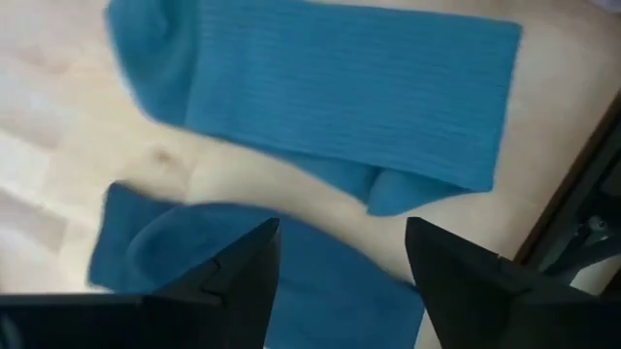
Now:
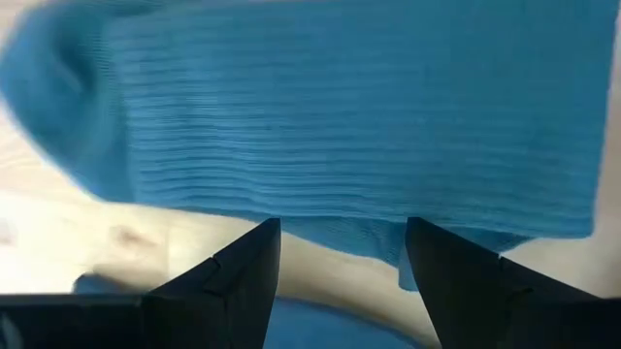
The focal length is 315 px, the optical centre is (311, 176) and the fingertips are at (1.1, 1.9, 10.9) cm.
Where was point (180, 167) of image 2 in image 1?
[225, 104]
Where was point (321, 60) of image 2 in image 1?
[342, 46]
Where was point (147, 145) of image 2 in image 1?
[206, 85]
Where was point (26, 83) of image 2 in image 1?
[129, 17]
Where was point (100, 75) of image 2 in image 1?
[184, 24]
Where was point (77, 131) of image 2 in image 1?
[155, 59]
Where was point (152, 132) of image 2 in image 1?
[212, 74]
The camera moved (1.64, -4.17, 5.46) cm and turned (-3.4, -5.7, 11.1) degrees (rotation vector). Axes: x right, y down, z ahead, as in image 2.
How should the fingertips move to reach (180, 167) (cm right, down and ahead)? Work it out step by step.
Same point in image 1: (225, 104)
Lens distortion: small
With the camera's turn undone = (225, 104) rotated by (3.4, 5.7, -11.1) degrees = (243, 101)
Parallax in y = 101 − 167 = -66 px
Pixels from centre = 101 − 176 = -75 px
Depth = (focal length × move down − pixels from centre × move ahead) ÷ parallax = (315 × (-4.17) − (-75) × 5.46) ÷ (-66) = (-1313.55 − (-409.5)) ÷ (-66) = -904.05 ÷ (-66) = 13.7 cm
Right of the camera = (x − centre x) × depth ÷ focal length = (180 − 311) × 13.7 ÷ 315 = -5.7 cm
Down from the camera = (y − centre y) × depth ÷ focal length = (167 − 176) × 13.7 ÷ 315 = -0.4 cm
From the fingertips = (right, down, depth) − fingertips = (-5.7, -0.4, 13.7) − (1.1, 1.9, 10.9) = (-6.8, -2.3, 2.8) cm
Between the fingers? no
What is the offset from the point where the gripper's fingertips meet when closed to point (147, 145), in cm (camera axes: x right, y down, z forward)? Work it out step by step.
Same point in image 1: (206, 85)
Lens distortion: small
With the camera's turn undone = (206, 85) rotated by (3.4, 5.7, -11.1) degrees = (221, 86)
Parallax in x = 221 − 147 = 74 px
Pixels from centre = 221 − 311 = -90 px
Depth = (focal length × move right − pixels from centre × move ahead) ÷ parallax = (315 × 1.64 − (-90) × 5.46) ÷ 74 = (516.6 − (-491.4)) ÷ 74 = 1008 ÷ 74 = 13.6 cm
Right of the camera = (x − centre x) × depth ÷ focal length = (147 − 311) × 13.6 ÷ 315 = -7.1 cm
Down from the camera = (y − centre y) × depth ÷ focal length = (145 − 176) × 13.6 ÷ 315 = -1.3 cm
From the fingertips = (right, down, depth) − fingertips = (-7.1, -1.3, 13.6) − (1.1, 1.9, 10.9) = (-8.2, -3.2, 2.7) cm
Between the fingers? no
